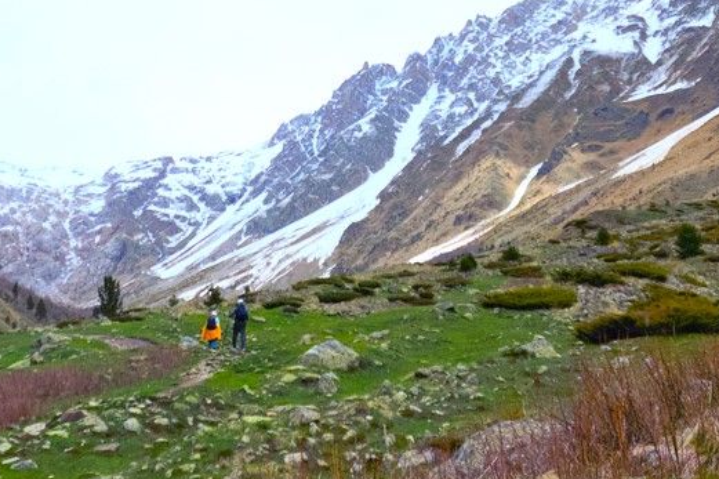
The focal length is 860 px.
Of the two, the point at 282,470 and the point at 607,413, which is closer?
the point at 607,413

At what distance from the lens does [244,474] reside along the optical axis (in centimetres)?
1511

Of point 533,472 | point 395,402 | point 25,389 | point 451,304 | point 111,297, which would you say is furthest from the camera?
point 111,297

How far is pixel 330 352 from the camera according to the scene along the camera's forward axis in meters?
24.2

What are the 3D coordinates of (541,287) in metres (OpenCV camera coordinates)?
(6.79, 1.71, 34.48)

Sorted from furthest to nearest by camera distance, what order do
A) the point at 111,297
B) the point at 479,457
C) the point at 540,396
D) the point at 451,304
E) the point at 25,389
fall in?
the point at 111,297, the point at 451,304, the point at 25,389, the point at 540,396, the point at 479,457

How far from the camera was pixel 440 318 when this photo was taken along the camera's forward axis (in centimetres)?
3117

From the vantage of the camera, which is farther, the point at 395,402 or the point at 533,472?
the point at 395,402

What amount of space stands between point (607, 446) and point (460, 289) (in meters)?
29.0

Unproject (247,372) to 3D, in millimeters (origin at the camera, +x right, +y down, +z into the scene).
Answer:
(-3270, 3692, 24683)

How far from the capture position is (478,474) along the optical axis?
11.7 m

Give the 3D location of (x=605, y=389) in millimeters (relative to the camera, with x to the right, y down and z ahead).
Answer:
(3028, 1842, 11650)

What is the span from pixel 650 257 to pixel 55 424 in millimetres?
32622

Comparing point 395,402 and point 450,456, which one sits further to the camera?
point 395,402

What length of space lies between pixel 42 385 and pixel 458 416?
11929mm

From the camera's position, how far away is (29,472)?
17665 millimetres

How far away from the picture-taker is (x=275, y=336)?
30.4 metres

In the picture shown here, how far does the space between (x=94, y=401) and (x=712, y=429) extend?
50.8 feet

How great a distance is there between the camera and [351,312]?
117 ft

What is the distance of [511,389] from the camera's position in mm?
20167

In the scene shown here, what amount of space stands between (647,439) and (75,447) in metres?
12.3

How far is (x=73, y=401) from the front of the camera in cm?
2238

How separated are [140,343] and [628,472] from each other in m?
24.3
